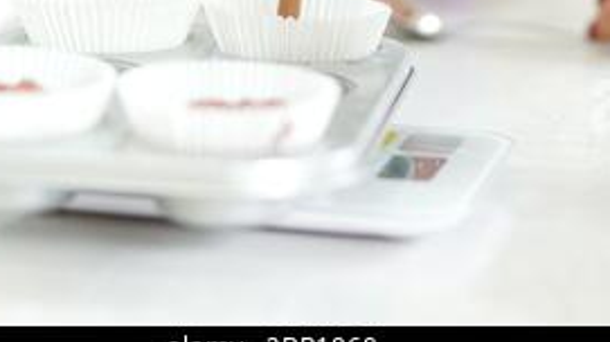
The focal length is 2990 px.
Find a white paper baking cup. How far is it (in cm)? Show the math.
Pixel: (228, 106)
Opposite edges: (122, 104), (334, 109)
Size in pixels = sqrt((334 - 122)^2 + (109 - 104)^2) = 212 px
Physical size: about 7.3 cm
Depth = focal length * physical size / size in pixels = 2990 * 7.3 / 212 = 103.0 cm
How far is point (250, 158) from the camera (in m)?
1.034
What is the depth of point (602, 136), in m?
1.227
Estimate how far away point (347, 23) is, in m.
1.143
